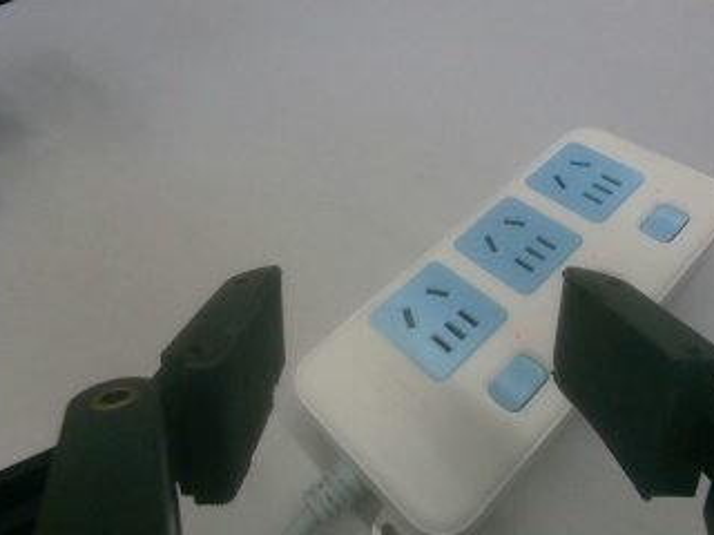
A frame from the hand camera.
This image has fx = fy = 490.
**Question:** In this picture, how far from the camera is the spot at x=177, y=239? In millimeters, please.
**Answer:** About 238 millimeters

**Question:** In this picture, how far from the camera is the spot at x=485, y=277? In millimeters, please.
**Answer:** About 166 millimeters

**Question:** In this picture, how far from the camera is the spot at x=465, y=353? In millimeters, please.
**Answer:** About 151 millimeters

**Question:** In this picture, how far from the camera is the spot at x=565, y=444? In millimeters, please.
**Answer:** About 157 millimeters

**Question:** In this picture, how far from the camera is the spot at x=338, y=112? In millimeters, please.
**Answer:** About 279 millimeters

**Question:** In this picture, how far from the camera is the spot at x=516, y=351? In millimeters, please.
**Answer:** About 149 millimeters

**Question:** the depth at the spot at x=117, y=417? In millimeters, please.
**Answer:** About 63 millimeters

